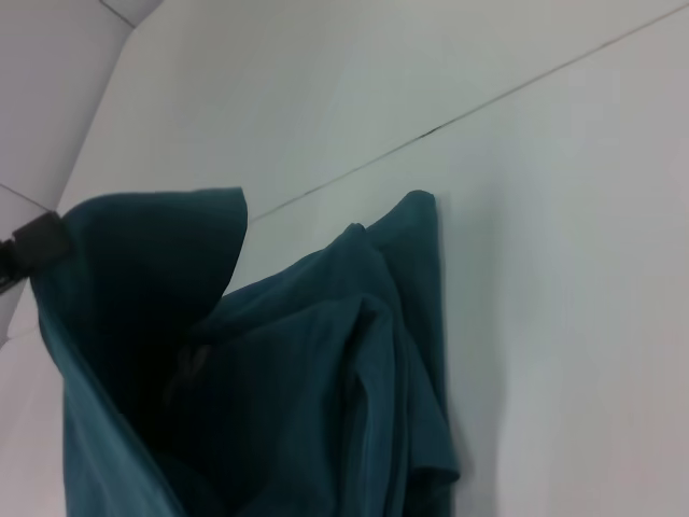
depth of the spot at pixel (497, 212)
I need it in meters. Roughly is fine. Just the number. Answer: 0.34
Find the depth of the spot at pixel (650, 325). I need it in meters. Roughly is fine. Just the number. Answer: 0.26
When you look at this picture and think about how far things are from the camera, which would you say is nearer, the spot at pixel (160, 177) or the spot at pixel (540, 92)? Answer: spot at pixel (540, 92)
